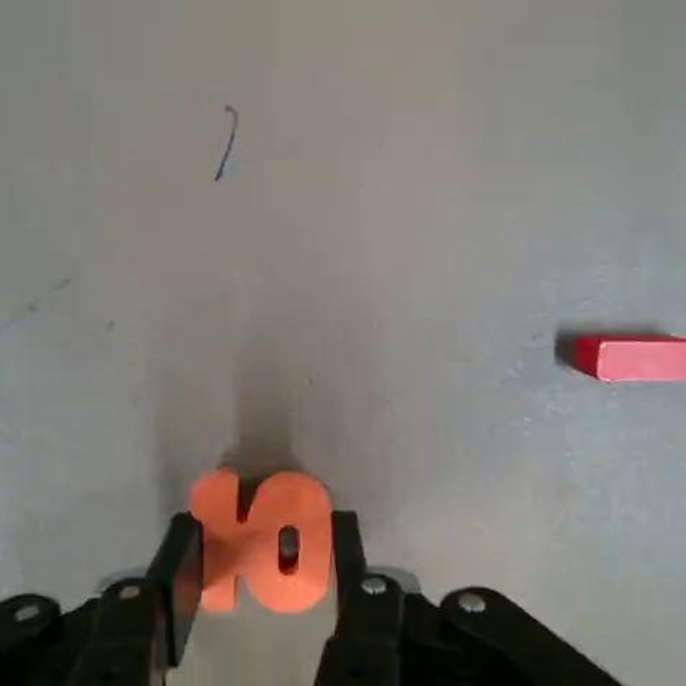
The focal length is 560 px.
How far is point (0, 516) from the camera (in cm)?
17.0
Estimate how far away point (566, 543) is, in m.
0.17
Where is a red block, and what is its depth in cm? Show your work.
Position in the image: (610, 358)
Edge pixels: (641, 337), (641, 380)
Apparent span = 380 - 337 = 43 px
Actual span ≈ 1.2 cm
Distance from the camera = focal length × actual span / apparent span = 560 × 1.2 / 43 = 15.6 cm
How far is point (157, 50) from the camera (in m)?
0.15
